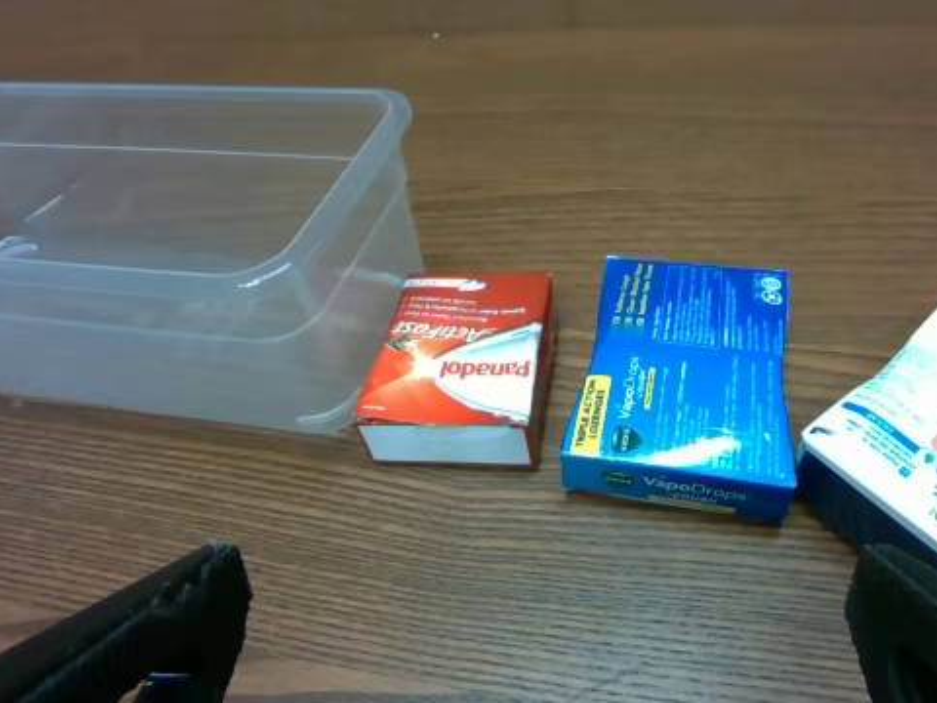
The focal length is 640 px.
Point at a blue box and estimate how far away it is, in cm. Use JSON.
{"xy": [676, 440], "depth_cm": 22.5}
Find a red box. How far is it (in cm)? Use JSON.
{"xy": [455, 391], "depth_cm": 24.6}
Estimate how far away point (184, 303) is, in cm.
21.8
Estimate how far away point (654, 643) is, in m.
0.208
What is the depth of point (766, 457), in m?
0.217
